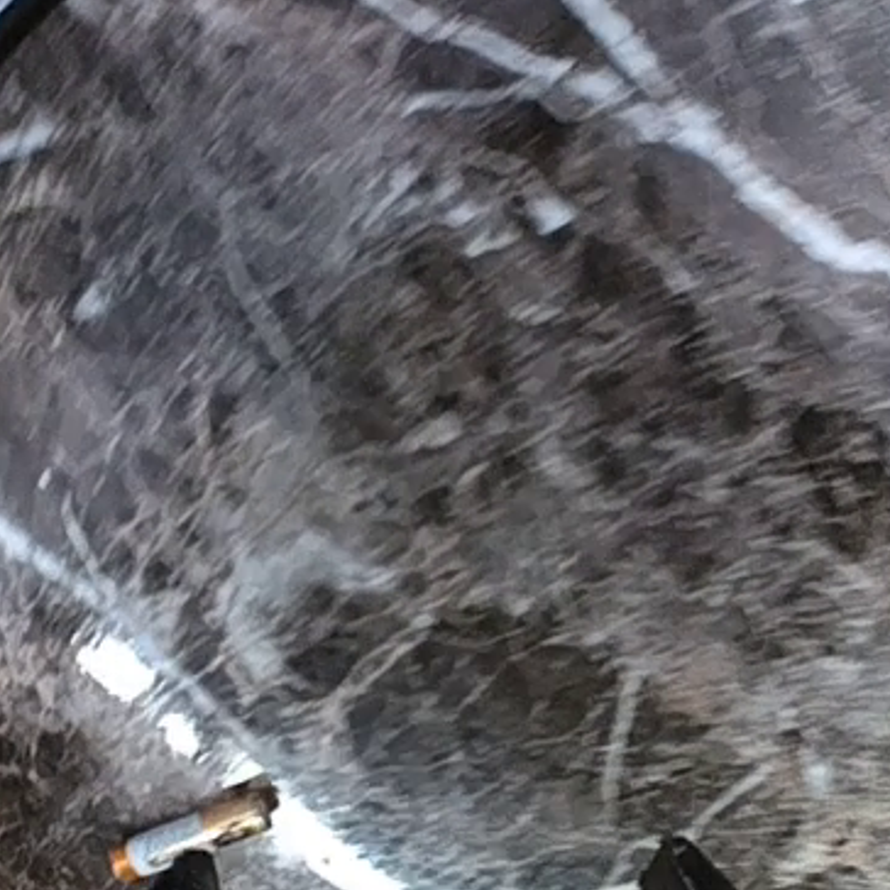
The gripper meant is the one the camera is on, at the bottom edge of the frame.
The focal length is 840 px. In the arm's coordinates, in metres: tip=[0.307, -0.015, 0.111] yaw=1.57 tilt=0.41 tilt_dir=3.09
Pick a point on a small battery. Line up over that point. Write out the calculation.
Small battery: at (238, 812)
Spot straight below the gripper: (425, 683)
Error right in the picture ≈ -0.045 m
Error up in the picture ≈ -0.033 m
Picture right, in the arm's axes = (cos(yaw), sin(yaw)) = (cos(1.57), sin(1.57)) = (0.001, 1.000)
Picture up, in the arm's axes = (-sin(yaw), cos(yaw)) = (-1.000, 0.001)
Move = error right × picture right + error up × picture up = -0.045 × (0.001, 1.000) + (-0.033) × (-1.000, 0.001) = (0.033, -0.045) m
New position = tip + move = (0.307, -0.015) + (0.033, -0.045) = (0.340, -0.060) m
Length of the move = √(0.033² + (-0.045)²) = 0.056 m
Already lined up (within 0.02 m)? 0.056 ≥ 0.02, so no
